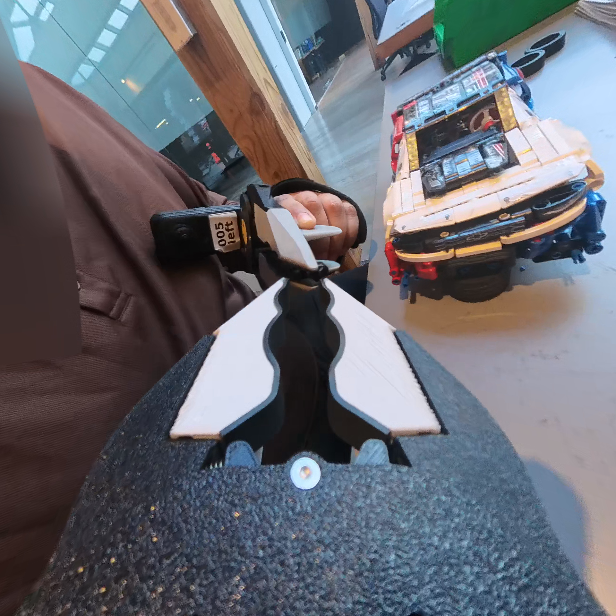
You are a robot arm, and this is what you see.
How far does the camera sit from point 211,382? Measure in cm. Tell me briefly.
Point 211,382 has a depth from the camera of 7.5cm.

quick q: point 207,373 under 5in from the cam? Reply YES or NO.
YES

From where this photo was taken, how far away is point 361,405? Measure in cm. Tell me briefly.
The distance between the lens and point 361,405 is 7.0cm.

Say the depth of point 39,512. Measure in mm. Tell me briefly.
The z-distance from the camera to point 39,512 is 146mm.

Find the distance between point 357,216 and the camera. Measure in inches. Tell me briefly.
Point 357,216 sits 10.1in from the camera.

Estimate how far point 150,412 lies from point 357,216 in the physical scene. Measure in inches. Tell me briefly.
The actual distance between point 357,216 and point 150,412 is close to 9.5in.

